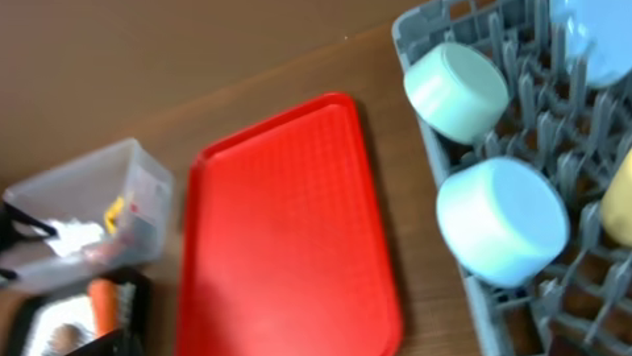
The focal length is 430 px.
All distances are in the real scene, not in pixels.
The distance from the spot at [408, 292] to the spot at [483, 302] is 138 mm.
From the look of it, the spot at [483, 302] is 332 mm from the camera.
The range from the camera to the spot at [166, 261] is 661 mm.
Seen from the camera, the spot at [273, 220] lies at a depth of 602 mm.
